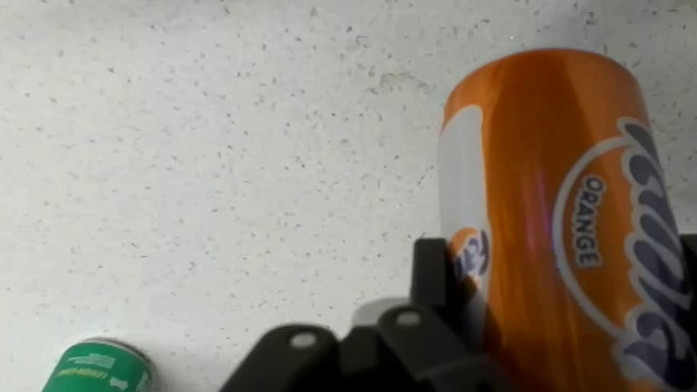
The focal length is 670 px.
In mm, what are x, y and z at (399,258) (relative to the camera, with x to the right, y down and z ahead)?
(28, 34, 363)

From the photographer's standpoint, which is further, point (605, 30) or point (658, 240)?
point (605, 30)

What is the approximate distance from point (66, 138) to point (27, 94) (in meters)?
0.026

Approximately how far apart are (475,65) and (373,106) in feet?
0.163

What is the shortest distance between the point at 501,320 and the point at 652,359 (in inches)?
1.11

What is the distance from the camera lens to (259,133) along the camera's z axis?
324mm

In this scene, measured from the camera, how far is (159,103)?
0.321m

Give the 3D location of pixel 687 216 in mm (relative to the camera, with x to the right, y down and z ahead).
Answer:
(171, 10, 322)

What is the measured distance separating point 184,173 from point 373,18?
0.127 m

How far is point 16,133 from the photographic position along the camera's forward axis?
1.127 ft

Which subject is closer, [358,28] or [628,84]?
[628,84]

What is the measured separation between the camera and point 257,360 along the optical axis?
114 mm

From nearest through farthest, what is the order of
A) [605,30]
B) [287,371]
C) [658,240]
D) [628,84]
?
1. [287,371]
2. [658,240]
3. [628,84]
4. [605,30]

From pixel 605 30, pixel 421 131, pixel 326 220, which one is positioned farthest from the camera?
pixel 326 220

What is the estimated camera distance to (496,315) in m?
0.129

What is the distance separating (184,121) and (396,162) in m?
0.100

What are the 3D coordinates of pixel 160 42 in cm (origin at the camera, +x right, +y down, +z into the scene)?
(-7.9, -6.5, 30.2)

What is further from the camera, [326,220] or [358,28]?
[326,220]

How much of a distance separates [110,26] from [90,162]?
77 mm

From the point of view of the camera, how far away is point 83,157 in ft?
1.140

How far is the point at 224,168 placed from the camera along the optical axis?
340 mm

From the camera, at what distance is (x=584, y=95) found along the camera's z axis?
0.149 metres

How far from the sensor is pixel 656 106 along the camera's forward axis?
0.286 m
